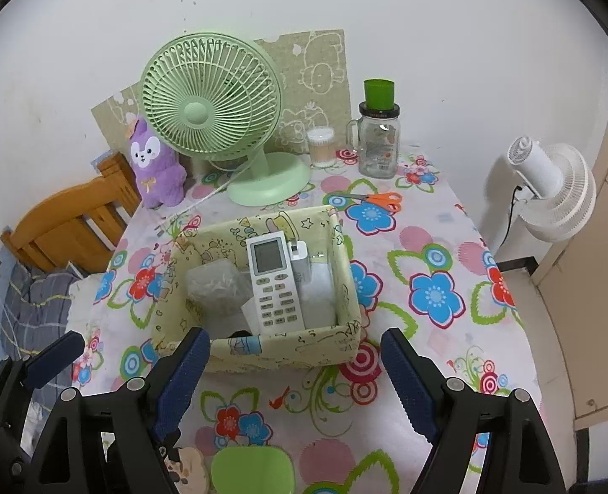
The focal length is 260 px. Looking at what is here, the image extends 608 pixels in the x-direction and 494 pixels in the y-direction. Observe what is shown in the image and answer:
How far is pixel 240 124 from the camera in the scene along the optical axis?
0.313 metres

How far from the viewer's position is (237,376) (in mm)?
269

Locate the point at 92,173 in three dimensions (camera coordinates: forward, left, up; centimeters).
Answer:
(53.0, 59.9, 22.5)

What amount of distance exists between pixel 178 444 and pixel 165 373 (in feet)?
0.837

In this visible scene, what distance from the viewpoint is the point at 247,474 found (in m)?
0.184

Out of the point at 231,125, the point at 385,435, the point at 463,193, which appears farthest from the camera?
the point at 463,193

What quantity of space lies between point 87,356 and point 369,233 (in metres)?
0.523

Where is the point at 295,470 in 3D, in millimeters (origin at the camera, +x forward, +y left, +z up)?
(190, 6, -228)

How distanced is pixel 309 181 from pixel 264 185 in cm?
8.8

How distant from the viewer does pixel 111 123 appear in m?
0.445

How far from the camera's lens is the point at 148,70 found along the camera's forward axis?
24.3cm

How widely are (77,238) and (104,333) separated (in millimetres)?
601

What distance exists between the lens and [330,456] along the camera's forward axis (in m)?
0.197

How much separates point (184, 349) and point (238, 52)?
0.316m

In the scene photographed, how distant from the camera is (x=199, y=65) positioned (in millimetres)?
234

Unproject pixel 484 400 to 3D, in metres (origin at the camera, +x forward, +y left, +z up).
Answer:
(0.056, -0.059, -0.048)

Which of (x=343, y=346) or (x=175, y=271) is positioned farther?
(x=175, y=271)

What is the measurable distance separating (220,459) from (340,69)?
2.172 feet

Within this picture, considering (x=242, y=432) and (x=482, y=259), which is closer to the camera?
(x=242, y=432)

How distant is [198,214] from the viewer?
48.5cm

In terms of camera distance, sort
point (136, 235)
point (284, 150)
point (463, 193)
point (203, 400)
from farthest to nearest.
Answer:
1. point (463, 193)
2. point (284, 150)
3. point (136, 235)
4. point (203, 400)

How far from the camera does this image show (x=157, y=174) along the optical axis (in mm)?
470

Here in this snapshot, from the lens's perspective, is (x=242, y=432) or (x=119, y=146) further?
(x=119, y=146)
